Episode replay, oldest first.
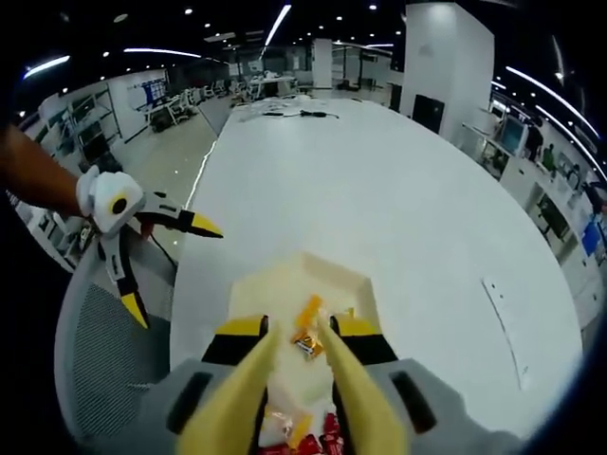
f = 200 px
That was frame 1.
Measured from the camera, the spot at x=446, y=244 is 343 millimeters away.
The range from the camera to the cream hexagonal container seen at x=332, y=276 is 293 millimeters.
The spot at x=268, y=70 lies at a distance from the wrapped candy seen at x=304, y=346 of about 6561 millimeters.
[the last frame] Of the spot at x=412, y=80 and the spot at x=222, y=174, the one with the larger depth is the spot at x=412, y=80.
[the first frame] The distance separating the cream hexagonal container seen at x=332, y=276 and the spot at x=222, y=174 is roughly 439 millimeters.
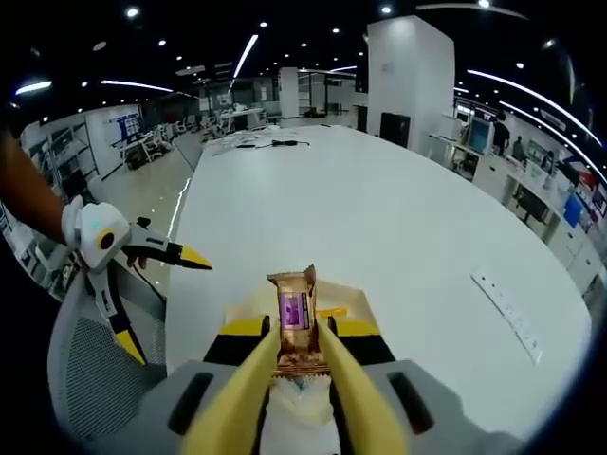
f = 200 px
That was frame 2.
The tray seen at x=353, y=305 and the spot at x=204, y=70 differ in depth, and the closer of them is the tray seen at x=353, y=305.
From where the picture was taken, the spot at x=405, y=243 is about 397 millimeters away.
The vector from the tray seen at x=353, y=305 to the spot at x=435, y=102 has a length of 3136 millimeters.
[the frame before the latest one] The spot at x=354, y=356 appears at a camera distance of 66 millimeters.
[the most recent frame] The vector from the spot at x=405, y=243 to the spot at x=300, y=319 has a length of 368 millimeters.
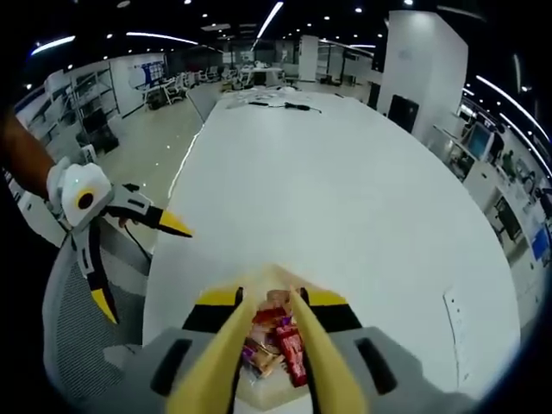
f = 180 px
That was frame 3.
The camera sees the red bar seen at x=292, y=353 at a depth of 170 millimeters.
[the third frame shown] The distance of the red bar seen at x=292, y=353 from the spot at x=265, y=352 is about 34 millimeters.
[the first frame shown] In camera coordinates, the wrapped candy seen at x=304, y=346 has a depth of 225 millimeters.
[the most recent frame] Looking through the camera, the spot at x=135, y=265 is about 263 millimeters away.
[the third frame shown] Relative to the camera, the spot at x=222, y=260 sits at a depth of 293 millimeters.
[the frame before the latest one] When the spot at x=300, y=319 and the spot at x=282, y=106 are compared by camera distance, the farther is the spot at x=282, y=106.
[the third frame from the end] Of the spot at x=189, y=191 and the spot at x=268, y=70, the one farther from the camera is the spot at x=268, y=70.
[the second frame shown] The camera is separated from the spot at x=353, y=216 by 483 millimeters.
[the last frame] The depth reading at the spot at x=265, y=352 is 167 millimeters.
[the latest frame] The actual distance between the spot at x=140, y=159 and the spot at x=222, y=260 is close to 2722 millimeters.
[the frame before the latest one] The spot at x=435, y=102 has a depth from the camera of 1938 millimeters.
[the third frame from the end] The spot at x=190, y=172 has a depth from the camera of 2283 millimeters.
